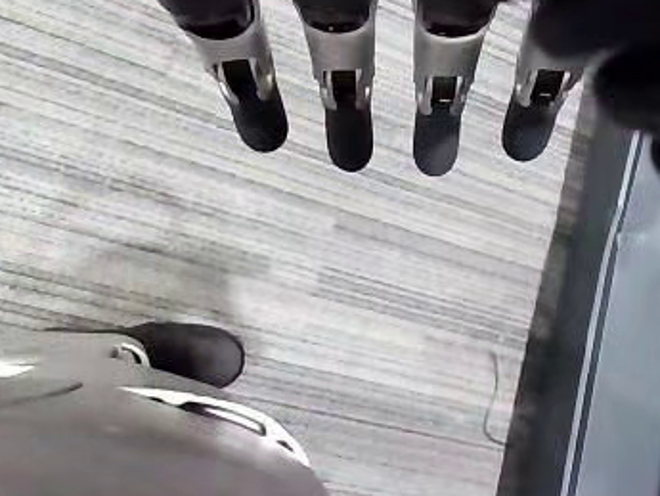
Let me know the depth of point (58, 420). 16 centimeters
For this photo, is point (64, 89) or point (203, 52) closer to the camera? point (203, 52)
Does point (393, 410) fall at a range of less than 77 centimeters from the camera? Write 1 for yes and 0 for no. 1
